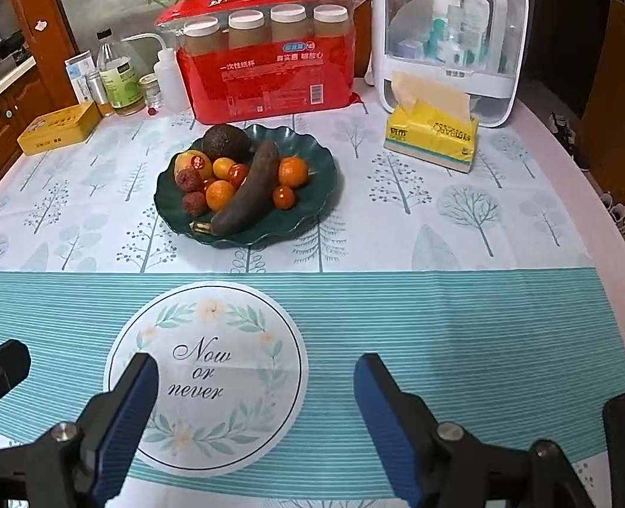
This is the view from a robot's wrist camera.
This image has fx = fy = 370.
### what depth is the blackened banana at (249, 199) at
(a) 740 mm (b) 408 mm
b

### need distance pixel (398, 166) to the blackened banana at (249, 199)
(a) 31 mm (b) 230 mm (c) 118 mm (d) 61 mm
b

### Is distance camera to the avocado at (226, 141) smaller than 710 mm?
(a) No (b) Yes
b

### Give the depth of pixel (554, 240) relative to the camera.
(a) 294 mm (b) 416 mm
b

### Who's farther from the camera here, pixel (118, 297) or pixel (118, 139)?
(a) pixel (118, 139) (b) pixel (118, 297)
a

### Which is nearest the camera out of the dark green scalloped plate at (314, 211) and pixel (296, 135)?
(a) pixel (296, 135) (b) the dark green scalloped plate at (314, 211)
b

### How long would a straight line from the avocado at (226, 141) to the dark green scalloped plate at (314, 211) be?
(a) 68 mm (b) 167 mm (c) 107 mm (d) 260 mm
b

